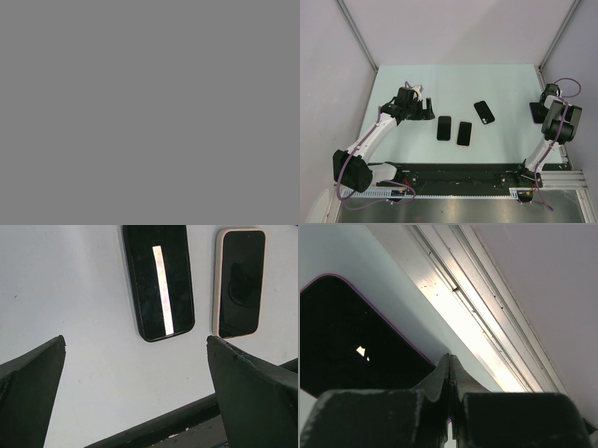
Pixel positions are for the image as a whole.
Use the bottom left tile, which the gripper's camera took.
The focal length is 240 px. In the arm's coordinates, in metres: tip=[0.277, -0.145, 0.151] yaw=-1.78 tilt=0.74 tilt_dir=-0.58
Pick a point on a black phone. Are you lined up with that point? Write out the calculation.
Black phone: at (240, 282)
Where the gripper would land, going straight down: (97, 306)
Gap right in the image ≈ 0.193 m
Gap up in the image ≈ 0.024 m
Image right, in the arm's axes = (cos(yaw), sin(yaw)) = (cos(-1.78), sin(-1.78)) = (-0.208, -0.978)
Image up, in the arm's axes = (-sin(yaw), cos(yaw)) = (0.978, -0.208)
Move = gap right × image right + gap up × image up = 0.193 × (-0.208, -0.978) + 0.024 × (0.978, -0.208) = (-0.017, -0.194) m
Target = tip + move = (0.277, -0.145) + (-0.017, -0.194) = (0.260, -0.339) m
Length of the move = √((-0.017)² + (-0.194)²) = 0.195 m
Lined up (within 0.02 m)? 0.195 ≥ 0.02, so no
